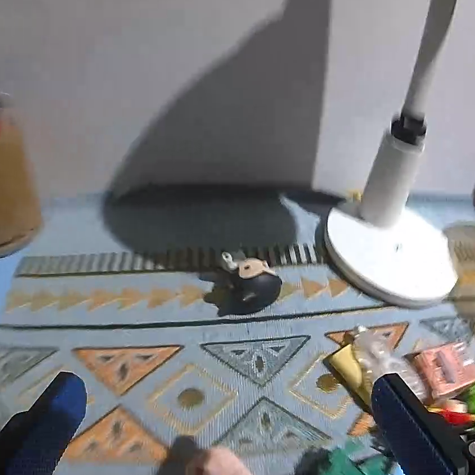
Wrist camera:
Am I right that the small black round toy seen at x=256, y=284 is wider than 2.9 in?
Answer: no
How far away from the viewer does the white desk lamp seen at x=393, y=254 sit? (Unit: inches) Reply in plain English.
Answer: Close to 12.5 in.
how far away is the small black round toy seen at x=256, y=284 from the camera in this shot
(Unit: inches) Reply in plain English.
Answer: 10.2 in, roughly.
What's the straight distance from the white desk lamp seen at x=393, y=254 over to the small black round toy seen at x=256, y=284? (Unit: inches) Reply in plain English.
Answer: Approximately 6.3 in.
